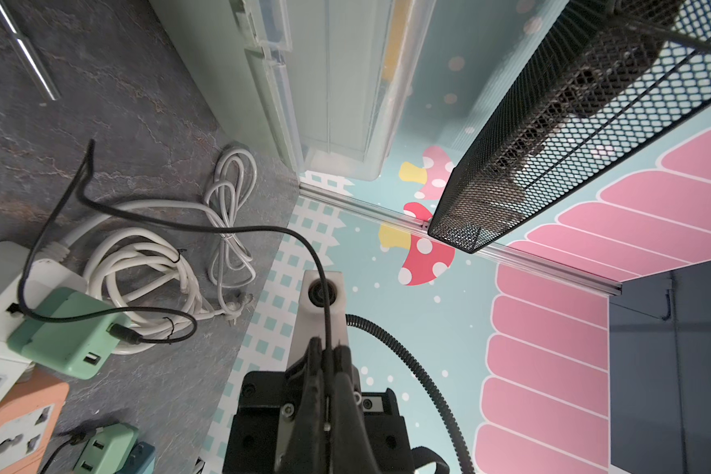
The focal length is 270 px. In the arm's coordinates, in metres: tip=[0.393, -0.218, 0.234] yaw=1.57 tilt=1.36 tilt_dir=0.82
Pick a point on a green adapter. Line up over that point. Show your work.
Green adapter: at (66, 335)
Spot straight below the gripper: left of the picture
Offset right in the picture ≈ -0.024 m (measured parallel to the ground, though from here the point appears right of the landing spot)
Offset up in the picture ≈ -0.068 m
Picture right, in the arm's axes = (cos(yaw), sin(yaw)) = (cos(1.57), sin(1.57)) = (0.001, 1.000)
Picture up, in the arm's axes = (-sin(yaw), cos(yaw)) = (-1.000, 0.001)
Move = offset right · picture right + offset up · picture up = -0.024 · (0.001, 1.000) + (-0.068) · (-1.000, 0.001) = (0.068, -0.024) m
New position = tip + move = (0.393, -0.218) + (0.068, -0.024) = (0.461, -0.242) m
Distance to move = √(0.068² + (-0.024)²) = 0.072 m
Already lined up (within 0.02 m)? 0.072 ≥ 0.02, so no
